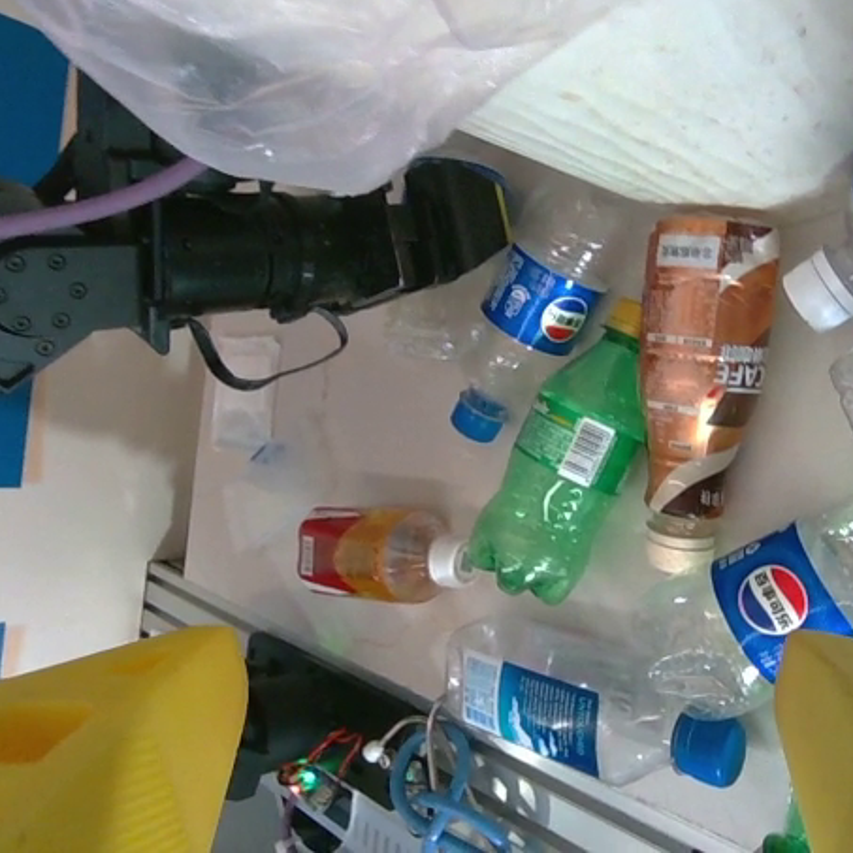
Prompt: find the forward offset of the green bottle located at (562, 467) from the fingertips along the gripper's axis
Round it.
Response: 0.24 metres

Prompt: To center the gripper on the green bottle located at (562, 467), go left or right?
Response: right

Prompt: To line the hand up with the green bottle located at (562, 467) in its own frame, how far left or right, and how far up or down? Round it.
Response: right by 0.03 metres, down by 0.12 metres

